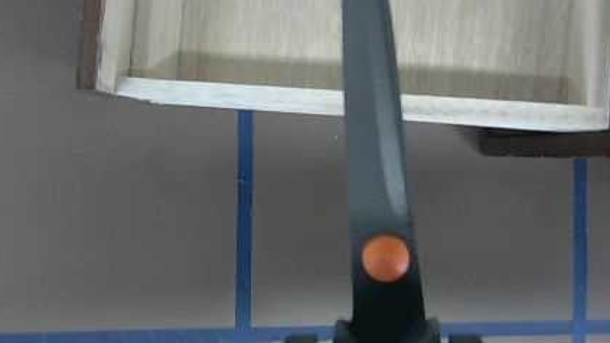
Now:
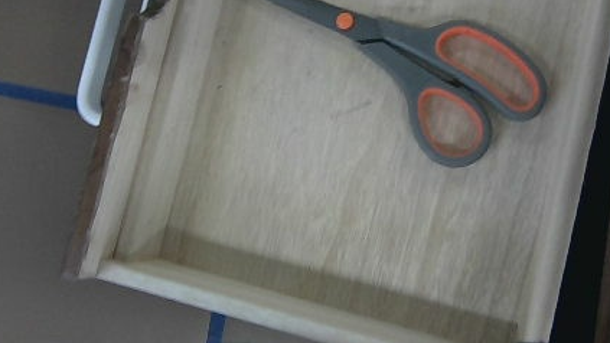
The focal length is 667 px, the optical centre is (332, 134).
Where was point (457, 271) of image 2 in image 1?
[496, 35]
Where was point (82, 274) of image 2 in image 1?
[100, 86]
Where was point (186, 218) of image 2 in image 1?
[199, 38]
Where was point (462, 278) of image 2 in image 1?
[502, 42]
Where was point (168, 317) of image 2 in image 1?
[195, 166]
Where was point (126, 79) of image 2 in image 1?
out of view
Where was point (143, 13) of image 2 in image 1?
out of view
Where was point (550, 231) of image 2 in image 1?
out of view
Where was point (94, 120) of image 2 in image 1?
out of view
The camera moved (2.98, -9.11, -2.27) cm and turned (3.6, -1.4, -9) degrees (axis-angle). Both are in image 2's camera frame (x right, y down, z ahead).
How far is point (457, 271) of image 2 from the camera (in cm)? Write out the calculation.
Same point in image 1: (496, 35)
Lens distortion: small
Corrected for the turn = (496, 35) rotated by (-3.6, 1.4, 9) degrees = (523, 105)
Shift in y = 105 - 271 = -166 px
Pixels from centre = 105 - 134 = -29 px
Depth = (focal length * move down - pixels from centre * move ahead) / shift = (667 * (-9.11) - (-29) * (-2.27)) / (-166) = (-6076.37 - 65.83) / (-166) = -6142.2 / (-166) = 37.0 cm
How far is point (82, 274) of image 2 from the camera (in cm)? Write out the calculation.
Same point in image 1: (100, 86)
Lens distortion: small
Corrected for the turn = (100, 86) rotated by (-3.6, 1.4, 9) degrees = (126, 94)
Shift in y = 94 - 274 = -180 px
Pixels from centre = 94 - 134 = -40 px
Depth = (focal length * move down - pixels from centre * move ahead) / shift = (667 * (-9.11) - (-40) * (-2.27)) / (-180) = (-6076.37 - 90.8) / (-180) = -6167.17 / (-180) = 34.3 cm
